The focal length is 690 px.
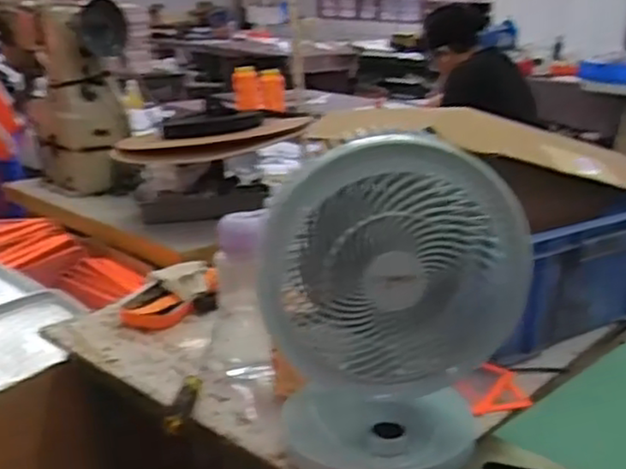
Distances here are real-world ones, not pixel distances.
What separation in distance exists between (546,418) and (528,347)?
0.483 ft

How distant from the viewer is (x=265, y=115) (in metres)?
1.342

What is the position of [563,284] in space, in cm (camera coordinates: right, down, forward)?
(31.6, 6.3, 84.5)

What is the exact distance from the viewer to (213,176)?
147.6 centimetres

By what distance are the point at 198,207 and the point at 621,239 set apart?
0.831 m

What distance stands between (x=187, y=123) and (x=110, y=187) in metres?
0.329

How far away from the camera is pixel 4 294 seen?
3.590 ft

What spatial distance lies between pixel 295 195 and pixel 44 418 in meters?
0.573

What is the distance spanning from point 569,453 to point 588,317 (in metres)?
0.260

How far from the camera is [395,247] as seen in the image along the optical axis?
21.76 inches

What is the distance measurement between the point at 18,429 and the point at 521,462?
63.4cm

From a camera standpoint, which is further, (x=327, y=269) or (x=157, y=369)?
(x=157, y=369)

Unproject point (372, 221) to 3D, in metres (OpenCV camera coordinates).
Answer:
(0.047, -0.009, 0.543)

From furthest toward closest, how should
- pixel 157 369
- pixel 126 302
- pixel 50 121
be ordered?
pixel 50 121 > pixel 126 302 > pixel 157 369

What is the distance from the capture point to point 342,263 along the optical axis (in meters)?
0.551

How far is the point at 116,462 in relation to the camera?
1.015 metres

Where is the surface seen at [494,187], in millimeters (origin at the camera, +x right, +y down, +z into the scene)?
(142, -35, 537)

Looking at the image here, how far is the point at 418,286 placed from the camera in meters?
0.564

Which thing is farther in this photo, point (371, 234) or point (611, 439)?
point (611, 439)

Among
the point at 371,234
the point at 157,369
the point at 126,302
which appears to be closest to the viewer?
the point at 371,234

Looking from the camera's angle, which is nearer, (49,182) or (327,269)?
(327,269)

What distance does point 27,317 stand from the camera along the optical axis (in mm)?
1038

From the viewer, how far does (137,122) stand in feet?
8.468
